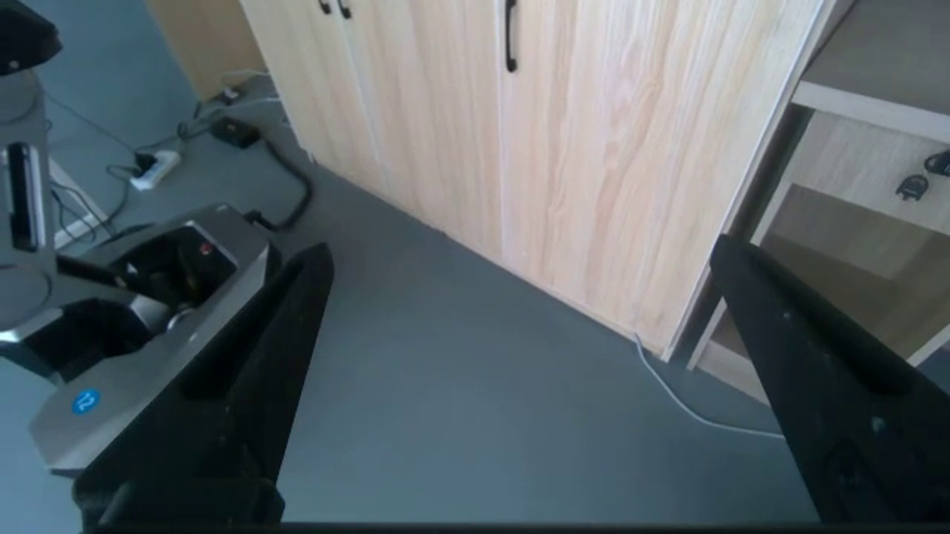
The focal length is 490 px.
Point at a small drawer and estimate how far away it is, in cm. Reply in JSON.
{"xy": [855, 157], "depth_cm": 60.7}
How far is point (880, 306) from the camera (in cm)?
94.8
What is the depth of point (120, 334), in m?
1.036
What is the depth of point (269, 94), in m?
1.742
